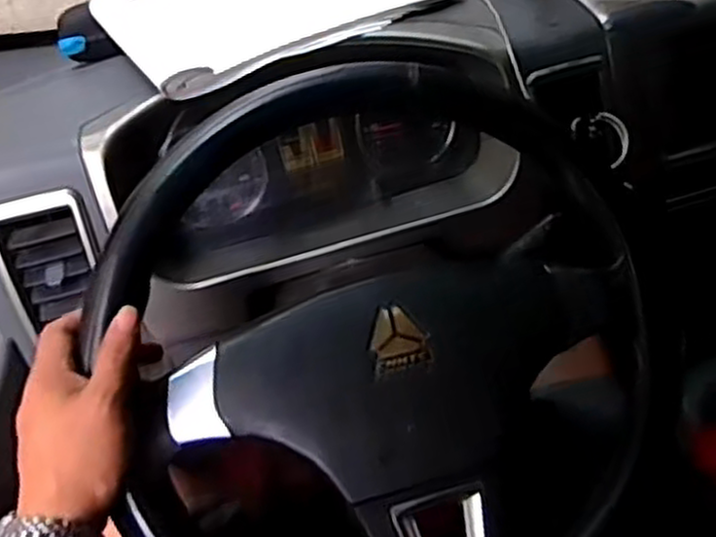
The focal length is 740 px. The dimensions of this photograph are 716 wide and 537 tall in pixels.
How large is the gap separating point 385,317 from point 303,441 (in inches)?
3.82

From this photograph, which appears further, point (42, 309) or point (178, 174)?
point (42, 309)

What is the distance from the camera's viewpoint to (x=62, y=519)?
462 millimetres

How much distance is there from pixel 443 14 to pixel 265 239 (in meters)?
0.281

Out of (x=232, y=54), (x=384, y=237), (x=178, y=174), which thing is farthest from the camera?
(x=384, y=237)

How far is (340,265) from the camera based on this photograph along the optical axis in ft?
2.315

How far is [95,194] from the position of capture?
63.3cm

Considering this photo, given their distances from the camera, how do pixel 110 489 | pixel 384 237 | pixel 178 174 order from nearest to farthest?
pixel 110 489 < pixel 178 174 < pixel 384 237

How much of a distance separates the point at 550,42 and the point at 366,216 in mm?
249

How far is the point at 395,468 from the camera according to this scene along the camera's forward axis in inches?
20.08

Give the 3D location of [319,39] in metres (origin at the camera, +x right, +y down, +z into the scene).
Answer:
(-0.034, -0.210, 0.659)

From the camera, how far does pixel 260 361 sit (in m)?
0.528

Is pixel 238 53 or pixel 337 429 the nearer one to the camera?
pixel 337 429

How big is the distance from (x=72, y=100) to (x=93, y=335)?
0.291 meters

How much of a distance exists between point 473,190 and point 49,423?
1.351 feet

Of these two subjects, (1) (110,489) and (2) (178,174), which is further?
(2) (178,174)

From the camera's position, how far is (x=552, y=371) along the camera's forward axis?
67.9cm

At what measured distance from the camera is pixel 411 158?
2.509 ft

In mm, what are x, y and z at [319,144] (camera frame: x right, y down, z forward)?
(-38, -131, 768)

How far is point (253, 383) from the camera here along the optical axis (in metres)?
0.524

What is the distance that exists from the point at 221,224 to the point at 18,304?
7.32 inches

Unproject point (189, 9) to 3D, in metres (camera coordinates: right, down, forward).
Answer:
(-0.163, -0.255, 0.714)

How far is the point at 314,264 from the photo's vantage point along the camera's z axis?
710 millimetres
